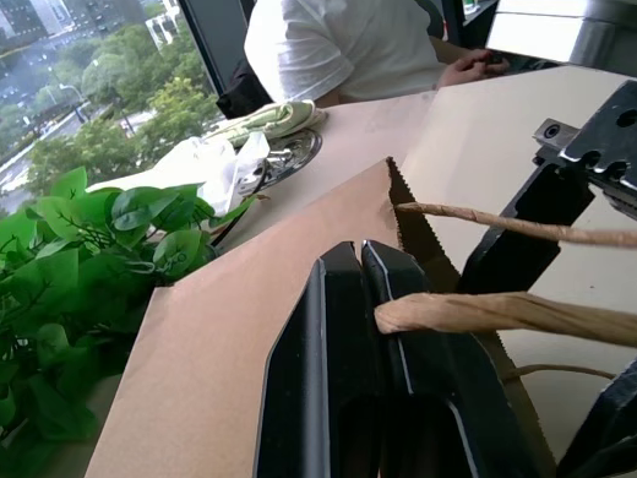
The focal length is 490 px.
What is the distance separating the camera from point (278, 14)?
874 millimetres

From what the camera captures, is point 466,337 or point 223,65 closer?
point 466,337

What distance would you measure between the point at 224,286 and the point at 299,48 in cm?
77.3

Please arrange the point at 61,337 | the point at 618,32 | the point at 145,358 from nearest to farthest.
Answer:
the point at 618,32 → the point at 145,358 → the point at 61,337

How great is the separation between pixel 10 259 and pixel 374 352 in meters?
0.407

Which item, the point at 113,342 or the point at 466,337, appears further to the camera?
the point at 113,342

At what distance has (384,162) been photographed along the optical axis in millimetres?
166

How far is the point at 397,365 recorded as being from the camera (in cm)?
6.1

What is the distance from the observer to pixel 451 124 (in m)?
0.552

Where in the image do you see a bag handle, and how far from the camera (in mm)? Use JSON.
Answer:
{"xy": [517, 315], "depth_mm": 61}

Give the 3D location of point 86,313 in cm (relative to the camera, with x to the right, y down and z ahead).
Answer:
(-17.1, 5.5, 35.4)

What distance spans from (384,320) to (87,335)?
340mm

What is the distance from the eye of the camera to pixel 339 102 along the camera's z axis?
95.0 cm

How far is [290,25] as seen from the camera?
2.847ft

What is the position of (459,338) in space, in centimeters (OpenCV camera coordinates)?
(1.9, 1.3, 6.4)

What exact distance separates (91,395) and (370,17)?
822 mm

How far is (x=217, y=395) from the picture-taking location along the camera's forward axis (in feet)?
0.500

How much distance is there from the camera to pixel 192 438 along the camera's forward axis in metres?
0.146
